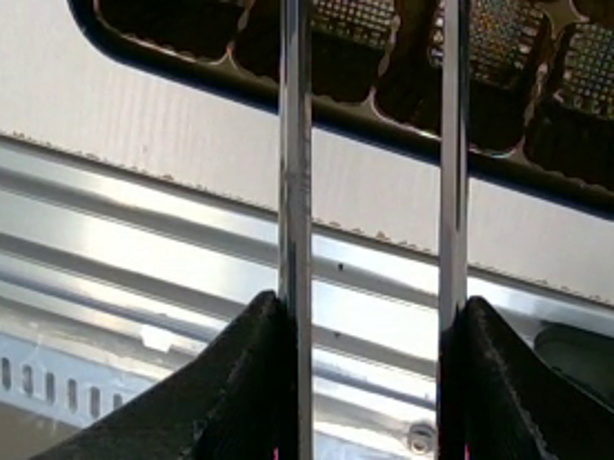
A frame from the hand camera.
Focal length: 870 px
[request] Range to point (612, 430) (centimeters)?
[reply] About 8.8cm.
[request] What is the distance between the camera and point (130, 374) (centimeters)?
[reply] About 38.2cm.
[request] Which is further into the scene, point (101, 196) or point (192, 23)?
[reply] Point (101, 196).
[request] What distance separates point (354, 285) from point (101, 196) (centimeters)?
[reply] About 10.6cm.
[request] depth of point (354, 285)
Measure in centimeters.
[reply] About 32.8cm.
[request] What distance is point (512, 272) from the camera at (centimeters)?
[reply] About 30.6cm.
[request] What's the distance to point (196, 205) from the camera position (centimeters)?
[reply] About 33.6cm.
